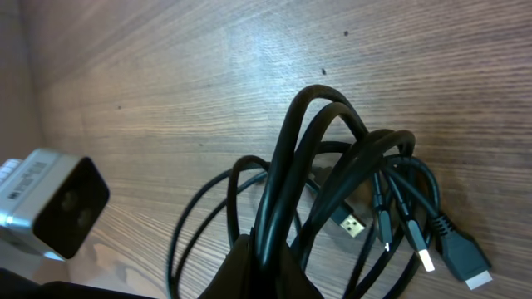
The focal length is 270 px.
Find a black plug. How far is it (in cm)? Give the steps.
Location: (466, 261)
Edge pixels: (443, 261), (474, 241)
Apparent size = sqrt((474 - 443)^2 + (261 - 241)^2) = 37 px
True size ≈ 2.0 cm
Depth = focal length * true size / apparent size = 270 * 2.0 / 37 = 14.6 cm
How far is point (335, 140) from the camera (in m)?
0.200
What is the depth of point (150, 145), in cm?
35.5
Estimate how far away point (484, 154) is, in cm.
15.2
